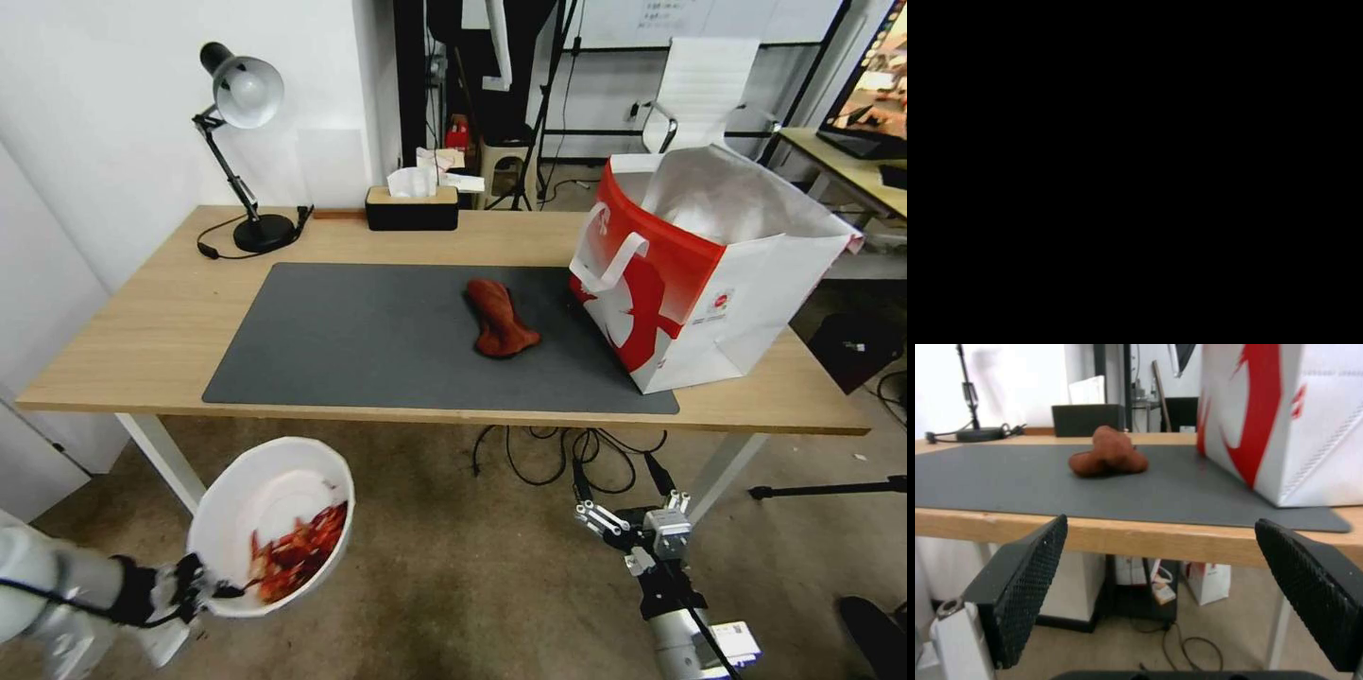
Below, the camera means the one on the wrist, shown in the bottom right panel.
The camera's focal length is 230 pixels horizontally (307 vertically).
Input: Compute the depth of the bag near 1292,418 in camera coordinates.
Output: 24.1 cm
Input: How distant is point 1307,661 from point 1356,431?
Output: 104.9 cm
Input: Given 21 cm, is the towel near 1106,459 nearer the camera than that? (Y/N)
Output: N
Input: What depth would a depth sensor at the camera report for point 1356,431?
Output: 25.3 cm
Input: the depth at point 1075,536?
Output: 25.5 cm
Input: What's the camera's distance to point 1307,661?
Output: 99.3 cm
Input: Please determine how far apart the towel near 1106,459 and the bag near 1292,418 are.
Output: 24.6 cm
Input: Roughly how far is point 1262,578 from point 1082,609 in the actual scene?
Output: 107.8 cm
